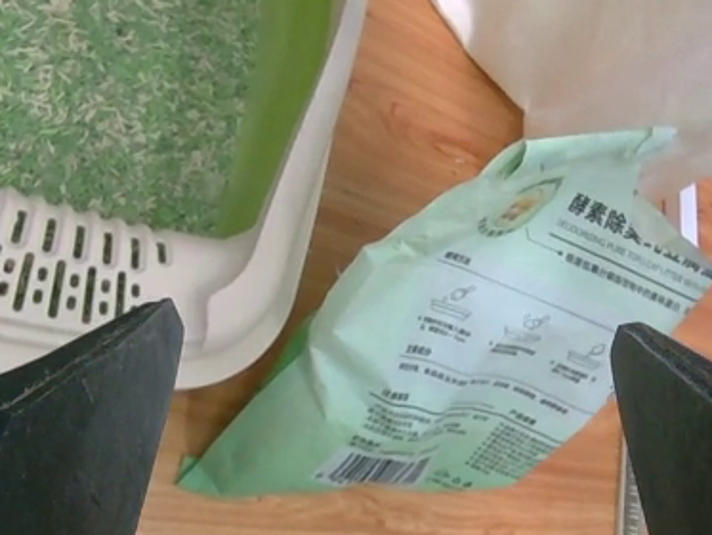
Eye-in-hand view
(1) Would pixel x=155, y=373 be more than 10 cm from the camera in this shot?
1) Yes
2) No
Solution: 1
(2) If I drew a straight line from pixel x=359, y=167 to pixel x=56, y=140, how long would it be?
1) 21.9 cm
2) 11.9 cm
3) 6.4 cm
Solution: 1
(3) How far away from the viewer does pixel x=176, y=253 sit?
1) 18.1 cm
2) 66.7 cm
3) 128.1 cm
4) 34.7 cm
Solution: 4
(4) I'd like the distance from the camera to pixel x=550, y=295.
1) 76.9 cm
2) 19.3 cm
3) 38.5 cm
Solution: 3
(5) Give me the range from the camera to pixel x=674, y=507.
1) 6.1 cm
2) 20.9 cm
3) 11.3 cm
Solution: 3
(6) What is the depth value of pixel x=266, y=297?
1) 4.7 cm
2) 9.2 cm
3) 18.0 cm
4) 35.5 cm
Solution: 4
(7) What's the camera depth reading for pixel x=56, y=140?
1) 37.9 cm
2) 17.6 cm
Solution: 1
